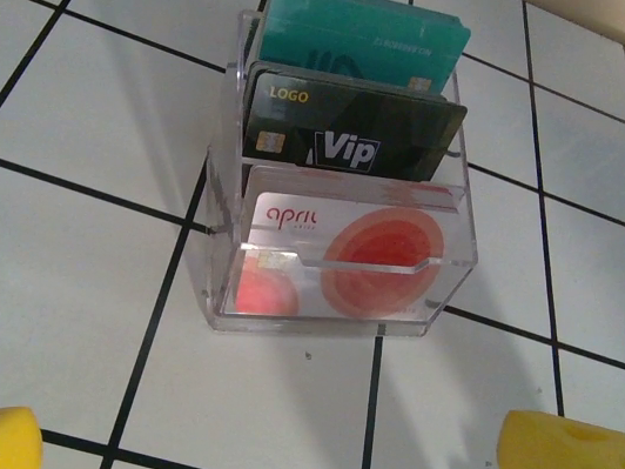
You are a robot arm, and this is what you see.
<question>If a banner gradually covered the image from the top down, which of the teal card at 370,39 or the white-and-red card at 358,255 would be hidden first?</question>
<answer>the teal card</answer>
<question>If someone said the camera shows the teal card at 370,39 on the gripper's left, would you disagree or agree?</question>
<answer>disagree</answer>
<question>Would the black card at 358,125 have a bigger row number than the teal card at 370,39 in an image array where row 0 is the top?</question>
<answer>yes</answer>
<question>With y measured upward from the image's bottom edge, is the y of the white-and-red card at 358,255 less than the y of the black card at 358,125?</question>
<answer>yes</answer>
